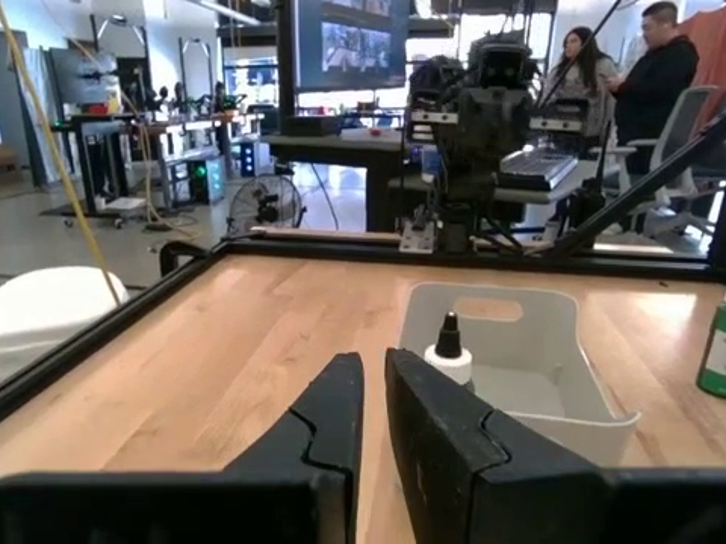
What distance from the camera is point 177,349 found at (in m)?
0.50

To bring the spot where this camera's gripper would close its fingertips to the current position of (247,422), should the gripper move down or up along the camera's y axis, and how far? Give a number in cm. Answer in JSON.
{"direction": "down", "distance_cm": 10.2}

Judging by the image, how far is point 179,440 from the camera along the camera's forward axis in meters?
0.37

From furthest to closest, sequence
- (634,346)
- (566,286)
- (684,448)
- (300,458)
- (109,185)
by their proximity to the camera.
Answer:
(109,185) → (566,286) → (634,346) → (684,448) → (300,458)

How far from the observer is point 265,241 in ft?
2.75

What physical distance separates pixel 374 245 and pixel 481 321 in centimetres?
37.8

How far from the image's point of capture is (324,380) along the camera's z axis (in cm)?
8.8

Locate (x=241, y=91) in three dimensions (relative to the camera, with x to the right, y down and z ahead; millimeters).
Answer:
(-1190, -1760, 4707)

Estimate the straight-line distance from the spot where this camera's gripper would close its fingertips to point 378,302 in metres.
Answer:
0.52

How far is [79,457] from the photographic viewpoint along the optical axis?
1.130ft

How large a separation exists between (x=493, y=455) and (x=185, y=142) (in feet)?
15.70

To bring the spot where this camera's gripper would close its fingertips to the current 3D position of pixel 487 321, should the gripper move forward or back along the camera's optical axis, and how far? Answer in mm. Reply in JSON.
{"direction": "forward", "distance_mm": 350}

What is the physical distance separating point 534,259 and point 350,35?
3.095 feet

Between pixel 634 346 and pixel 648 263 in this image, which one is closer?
pixel 634 346

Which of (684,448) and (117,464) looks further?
(684,448)

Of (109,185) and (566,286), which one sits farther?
(109,185)

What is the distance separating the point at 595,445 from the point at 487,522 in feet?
0.78

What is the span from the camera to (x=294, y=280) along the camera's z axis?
0.70m

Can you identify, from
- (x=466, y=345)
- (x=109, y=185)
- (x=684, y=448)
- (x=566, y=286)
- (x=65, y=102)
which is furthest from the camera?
(x=109, y=185)

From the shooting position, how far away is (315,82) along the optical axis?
4.140ft

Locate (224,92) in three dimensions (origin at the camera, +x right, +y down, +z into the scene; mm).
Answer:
(-1291, -1667, 4483)

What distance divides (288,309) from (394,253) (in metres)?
0.23

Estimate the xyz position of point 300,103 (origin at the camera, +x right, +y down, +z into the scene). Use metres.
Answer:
(-0.166, -0.442, 1.280)

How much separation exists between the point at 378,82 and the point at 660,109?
2203mm

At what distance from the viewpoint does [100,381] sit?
0.44 meters

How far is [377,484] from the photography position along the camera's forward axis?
1.089 feet

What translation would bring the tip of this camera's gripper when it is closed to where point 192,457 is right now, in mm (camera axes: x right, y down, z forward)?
(-127, 116, 239)
